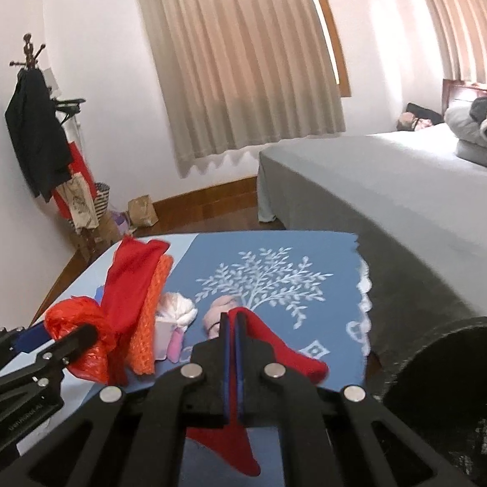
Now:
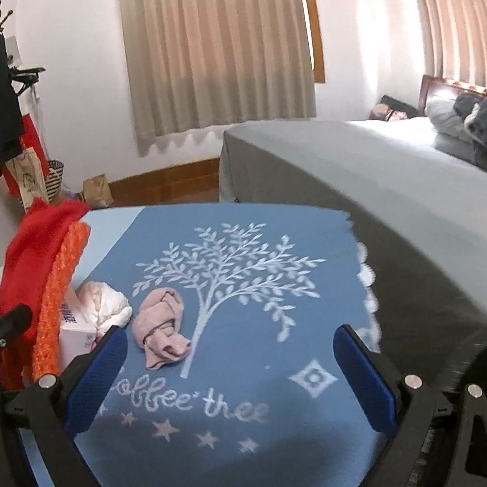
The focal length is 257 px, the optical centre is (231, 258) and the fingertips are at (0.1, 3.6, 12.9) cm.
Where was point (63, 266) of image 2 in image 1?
[158, 282]
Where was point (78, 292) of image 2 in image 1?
[160, 299]
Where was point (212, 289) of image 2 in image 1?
[252, 296]
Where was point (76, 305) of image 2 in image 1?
[160, 308]
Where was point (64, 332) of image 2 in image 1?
[158, 323]
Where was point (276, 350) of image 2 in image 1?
[292, 334]
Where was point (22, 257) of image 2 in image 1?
[122, 276]
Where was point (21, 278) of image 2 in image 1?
[126, 290]
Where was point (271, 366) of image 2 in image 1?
[288, 343]
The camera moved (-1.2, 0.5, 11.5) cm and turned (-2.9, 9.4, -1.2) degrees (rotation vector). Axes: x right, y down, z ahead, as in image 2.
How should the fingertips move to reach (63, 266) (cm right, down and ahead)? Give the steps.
Same point in image 1: (158, 282)
Lens distortion: too large to triangulate
Depth: about 14.7 cm
Right of the camera: about -11.4 cm
Down from the camera: about 0.5 cm
From the fingertips = (right, down, depth) - fingertips = (-11.4, 0.5, 14.7) - (0.1, 3.6, 12.9) = (-11.5, -3.1, 1.8) cm
Would closing now pinch that exact spot? no
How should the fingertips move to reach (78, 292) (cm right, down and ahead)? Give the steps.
Same point in image 1: (160, 299)
Lens distortion: too large to triangulate
Depth: about 20.3 cm
Right of the camera: about -14.0 cm
Down from the camera: about 3.0 cm
From the fingertips = (right, down, depth) - fingertips = (-14.0, 3.0, 20.3) - (0.1, 3.6, 12.9) = (-14.1, -0.6, 7.4) cm
Would closing now pinch that exact spot? no
